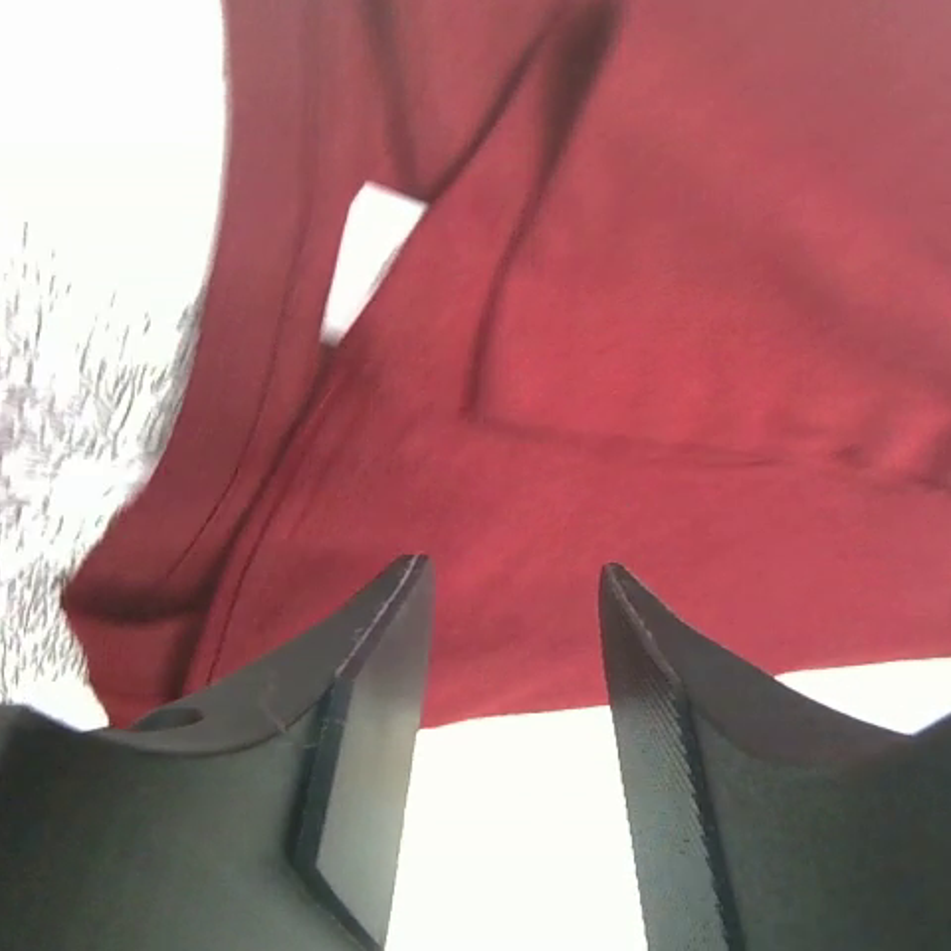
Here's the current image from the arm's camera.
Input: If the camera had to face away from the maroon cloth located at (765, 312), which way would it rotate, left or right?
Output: Left.
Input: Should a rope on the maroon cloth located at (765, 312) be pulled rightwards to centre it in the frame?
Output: No.
